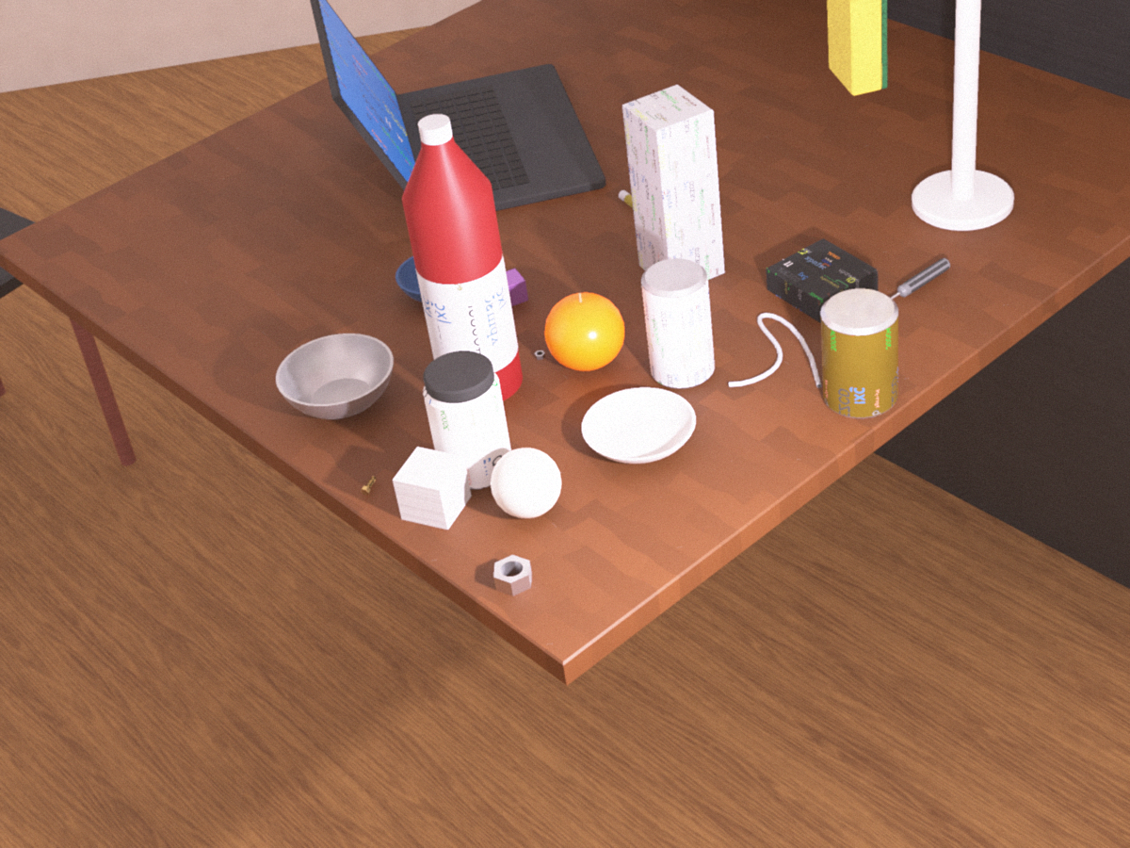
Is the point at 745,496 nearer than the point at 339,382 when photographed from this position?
Yes

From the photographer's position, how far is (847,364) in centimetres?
170.6

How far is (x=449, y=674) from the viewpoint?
2627mm

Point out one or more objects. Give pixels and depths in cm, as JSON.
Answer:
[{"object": "can", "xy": [678, 322], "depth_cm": 176.1}, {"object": "screwdriver", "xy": [923, 278], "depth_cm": 190.0}]

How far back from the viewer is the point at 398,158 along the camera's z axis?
2.114 m

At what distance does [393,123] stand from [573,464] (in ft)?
2.167

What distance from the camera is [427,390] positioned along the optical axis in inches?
66.01

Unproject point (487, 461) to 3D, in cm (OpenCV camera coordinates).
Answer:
(-7.5, 3.6, 170.8)

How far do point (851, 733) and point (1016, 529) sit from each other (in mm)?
486

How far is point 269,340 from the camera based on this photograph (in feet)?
6.468

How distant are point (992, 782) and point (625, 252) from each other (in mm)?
902

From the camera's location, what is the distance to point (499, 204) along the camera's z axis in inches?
83.52

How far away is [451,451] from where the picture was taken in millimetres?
1700

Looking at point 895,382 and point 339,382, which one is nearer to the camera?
point 895,382

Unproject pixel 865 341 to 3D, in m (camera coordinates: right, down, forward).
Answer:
(0.286, -0.078, 1.684)

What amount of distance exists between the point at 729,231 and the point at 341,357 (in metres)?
0.475

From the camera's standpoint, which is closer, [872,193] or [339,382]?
[339,382]

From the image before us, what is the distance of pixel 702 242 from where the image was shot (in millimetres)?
1931
